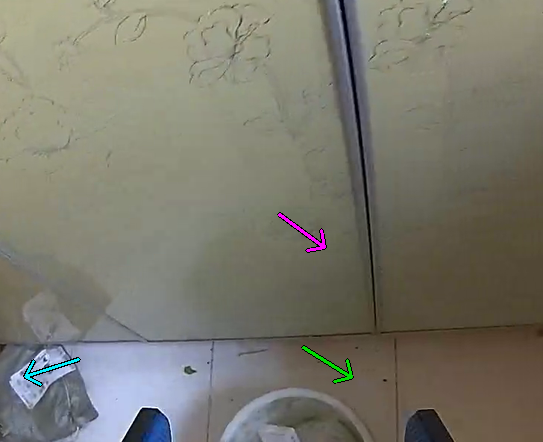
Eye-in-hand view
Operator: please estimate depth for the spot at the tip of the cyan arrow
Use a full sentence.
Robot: The spot at the tip of the cyan arrow appears at a camera distance of 684 mm.
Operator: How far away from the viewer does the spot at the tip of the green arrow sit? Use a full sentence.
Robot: The camera's distance to the spot at the tip of the green arrow comes out to 610 mm.
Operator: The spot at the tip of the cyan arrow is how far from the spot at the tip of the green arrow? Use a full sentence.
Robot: The spot at the tip of the cyan arrow lies at a distance from the spot at the tip of the green arrow of about 551 mm.
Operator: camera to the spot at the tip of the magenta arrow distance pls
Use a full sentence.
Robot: The camera's distance to the spot at the tip of the magenta arrow comes out to 364 mm.
